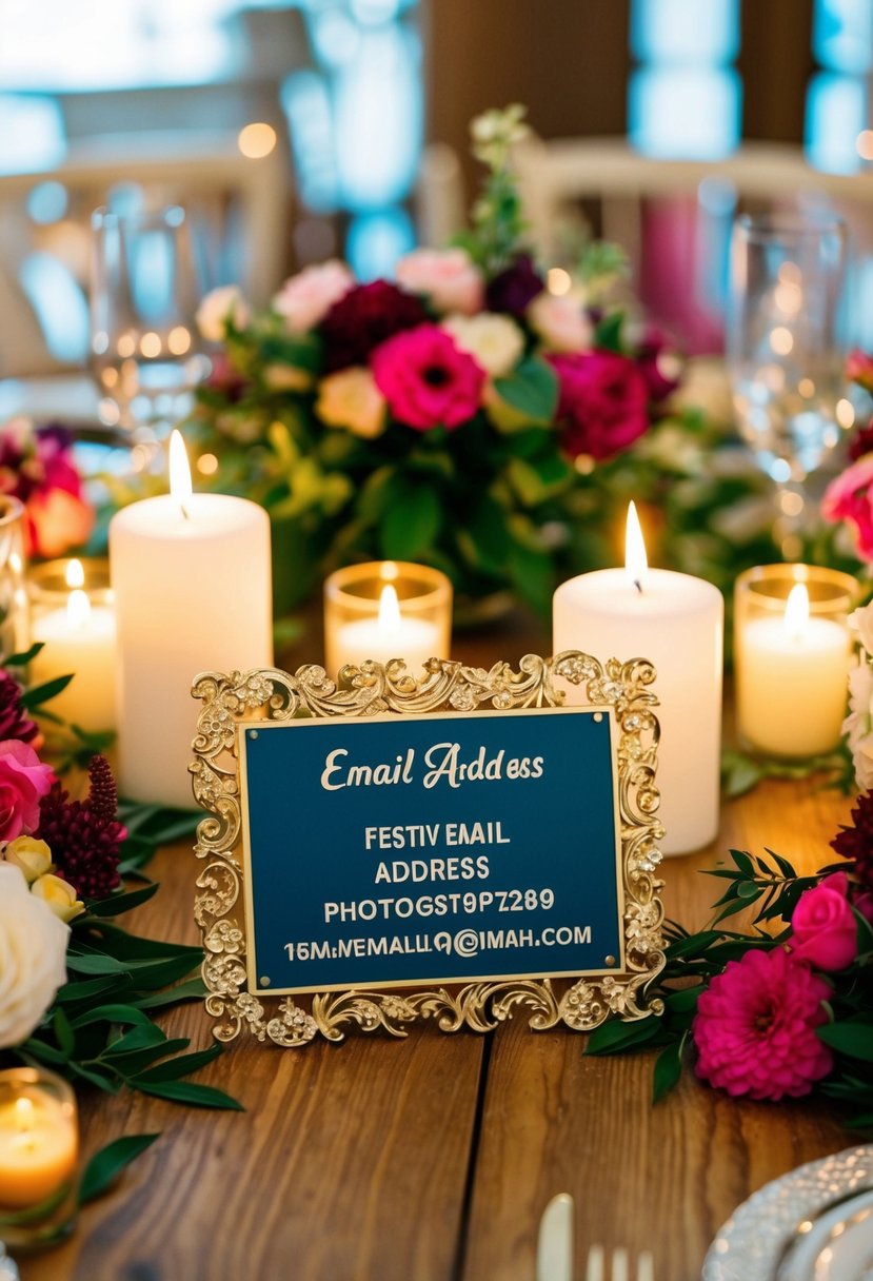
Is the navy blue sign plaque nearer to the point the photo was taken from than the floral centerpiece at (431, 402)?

yes

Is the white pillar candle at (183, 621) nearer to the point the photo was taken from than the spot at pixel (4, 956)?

no

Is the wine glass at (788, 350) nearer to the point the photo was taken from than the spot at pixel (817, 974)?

no

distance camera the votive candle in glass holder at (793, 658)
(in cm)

120.2 cm

